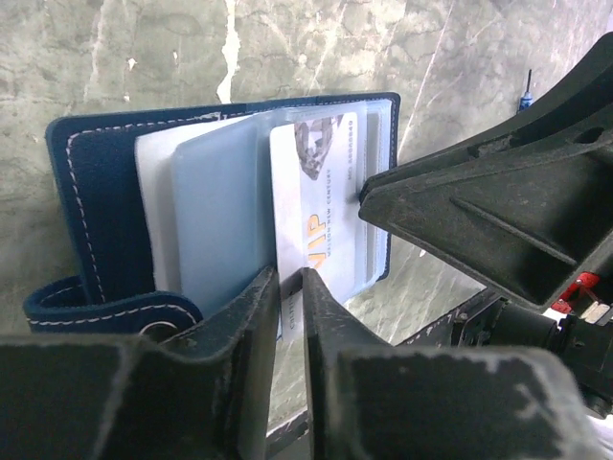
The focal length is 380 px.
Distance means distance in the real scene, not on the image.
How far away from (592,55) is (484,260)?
0.315 feet

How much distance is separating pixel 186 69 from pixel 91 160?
0.04m

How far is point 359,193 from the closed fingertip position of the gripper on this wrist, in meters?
0.05

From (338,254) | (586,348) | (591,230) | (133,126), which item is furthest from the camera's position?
(586,348)

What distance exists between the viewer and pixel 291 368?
0.634ft

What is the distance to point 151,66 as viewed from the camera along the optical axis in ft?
0.35

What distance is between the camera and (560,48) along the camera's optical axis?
0.38m

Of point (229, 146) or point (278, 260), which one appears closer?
point (229, 146)

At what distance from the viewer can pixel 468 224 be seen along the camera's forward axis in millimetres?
146

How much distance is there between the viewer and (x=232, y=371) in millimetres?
62

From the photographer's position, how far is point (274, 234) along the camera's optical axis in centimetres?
13.7

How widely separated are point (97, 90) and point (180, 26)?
31mm

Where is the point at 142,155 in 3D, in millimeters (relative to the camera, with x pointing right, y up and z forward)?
(-43, 20, 97)

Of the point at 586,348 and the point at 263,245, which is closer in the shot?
the point at 263,245

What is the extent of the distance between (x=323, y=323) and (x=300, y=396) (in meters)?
0.14

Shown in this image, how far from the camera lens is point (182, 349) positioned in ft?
0.23

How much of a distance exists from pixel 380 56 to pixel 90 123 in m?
0.14

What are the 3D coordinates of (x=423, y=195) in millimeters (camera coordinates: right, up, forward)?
(46, 14, 146)

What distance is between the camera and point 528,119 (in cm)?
15.5

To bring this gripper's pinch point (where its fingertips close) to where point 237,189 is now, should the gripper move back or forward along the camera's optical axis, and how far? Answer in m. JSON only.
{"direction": "back", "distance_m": 0.030}

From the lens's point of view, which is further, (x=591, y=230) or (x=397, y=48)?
(x=397, y=48)

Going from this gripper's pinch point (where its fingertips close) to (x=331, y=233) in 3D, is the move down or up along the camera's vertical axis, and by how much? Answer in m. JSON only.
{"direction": "up", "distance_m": 0.018}

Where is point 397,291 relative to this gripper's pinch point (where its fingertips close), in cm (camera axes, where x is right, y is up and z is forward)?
(6.2, -2.2, 10.8)

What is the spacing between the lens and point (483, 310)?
0.39 m

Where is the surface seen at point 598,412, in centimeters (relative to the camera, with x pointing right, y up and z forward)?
(25.9, -15.9, 32.8)

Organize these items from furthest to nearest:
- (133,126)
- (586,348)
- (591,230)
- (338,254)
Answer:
(586,348) > (338,254) > (591,230) > (133,126)

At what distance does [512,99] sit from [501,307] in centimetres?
22.2
